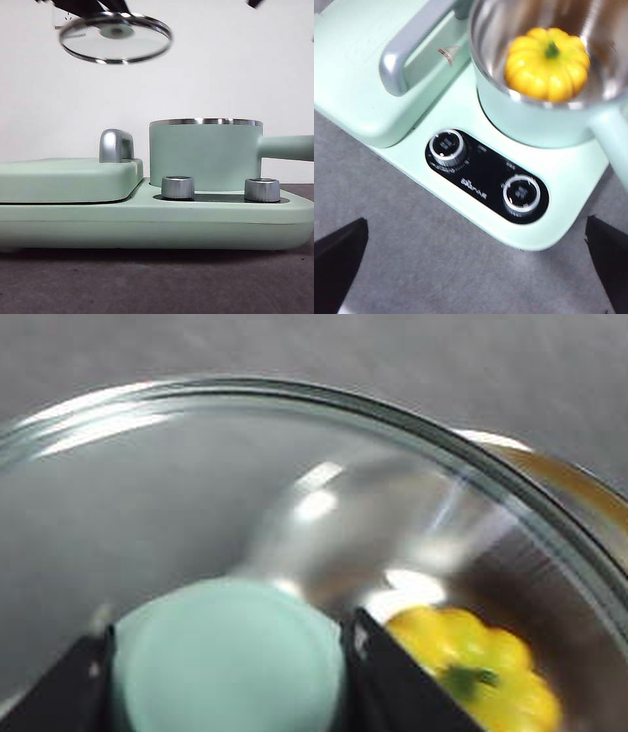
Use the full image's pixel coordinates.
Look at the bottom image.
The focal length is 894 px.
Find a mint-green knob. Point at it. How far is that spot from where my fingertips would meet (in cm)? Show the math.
Where the fingertips would meet: pixel (237, 646), depth ≈ 12.3 cm
Mint-green knob: pixel (229, 692), depth ≈ 10.7 cm
Ahead = object depth - fingertip depth = 10.7 - 12.3 = -1.6 cm
Right of the fingertips ≈ -0.1 cm
Down from the fingertips ≈ 0.2 cm
Distance = sqrt(ahead^2 + right^2 + down^2) = sqrt((-1.6)^2 + (-0.1)^2 + 0.2^2) = 1.6 cm
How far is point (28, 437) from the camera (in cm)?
17.4
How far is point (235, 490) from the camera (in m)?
0.181
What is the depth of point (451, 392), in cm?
53.2
